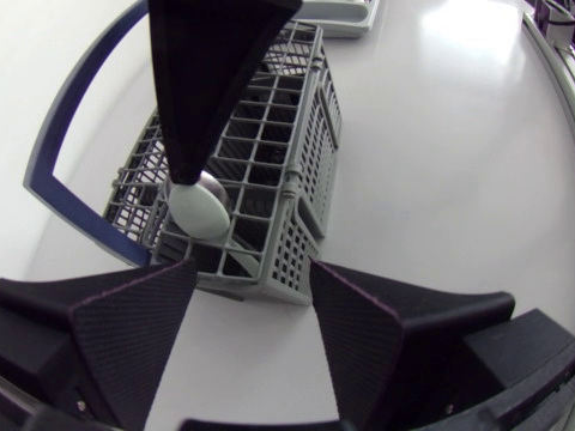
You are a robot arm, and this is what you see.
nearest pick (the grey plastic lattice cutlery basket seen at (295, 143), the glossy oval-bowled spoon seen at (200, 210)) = the glossy oval-bowled spoon
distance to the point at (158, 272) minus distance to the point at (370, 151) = -7.6 in
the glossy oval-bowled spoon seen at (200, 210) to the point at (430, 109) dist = 10.9 in
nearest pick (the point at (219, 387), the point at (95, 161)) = the point at (219, 387)
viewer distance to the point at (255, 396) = 8.0 in
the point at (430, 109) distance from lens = 10.5 in
